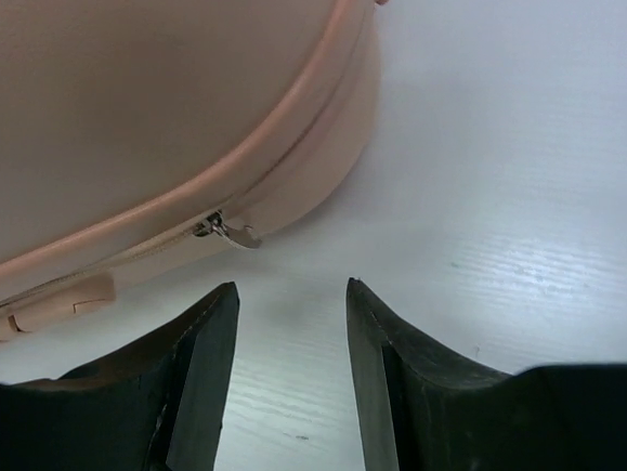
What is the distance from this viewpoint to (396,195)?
0.247 meters

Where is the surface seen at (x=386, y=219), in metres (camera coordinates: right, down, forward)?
(0.041, -0.009, 0.246)

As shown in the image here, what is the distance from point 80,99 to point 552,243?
214mm

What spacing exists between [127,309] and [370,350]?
0.770 ft

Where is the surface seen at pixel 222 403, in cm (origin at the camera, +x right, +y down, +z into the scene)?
(-2.6, 4.8, 12.3)

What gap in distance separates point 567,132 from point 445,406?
226mm

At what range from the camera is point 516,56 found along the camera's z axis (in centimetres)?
24.1

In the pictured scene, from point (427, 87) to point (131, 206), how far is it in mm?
186

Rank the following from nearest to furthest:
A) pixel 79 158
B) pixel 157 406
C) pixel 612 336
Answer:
pixel 157 406 < pixel 79 158 < pixel 612 336

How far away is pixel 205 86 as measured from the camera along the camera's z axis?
0.115 metres

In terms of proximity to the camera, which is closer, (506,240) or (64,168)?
(64,168)

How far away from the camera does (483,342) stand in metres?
0.220

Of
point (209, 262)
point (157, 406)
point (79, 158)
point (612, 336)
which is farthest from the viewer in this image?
point (209, 262)

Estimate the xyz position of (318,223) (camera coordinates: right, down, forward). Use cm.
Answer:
(0.3, -0.7, 25.7)

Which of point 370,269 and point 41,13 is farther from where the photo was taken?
point 370,269

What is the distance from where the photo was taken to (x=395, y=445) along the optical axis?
0.237 feet

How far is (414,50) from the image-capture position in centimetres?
25.8

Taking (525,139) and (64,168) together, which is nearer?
(64,168)

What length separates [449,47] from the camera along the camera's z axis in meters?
0.252

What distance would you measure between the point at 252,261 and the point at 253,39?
16.8cm

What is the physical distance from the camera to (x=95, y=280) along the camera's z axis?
0.195 m

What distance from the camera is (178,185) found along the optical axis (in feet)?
0.441
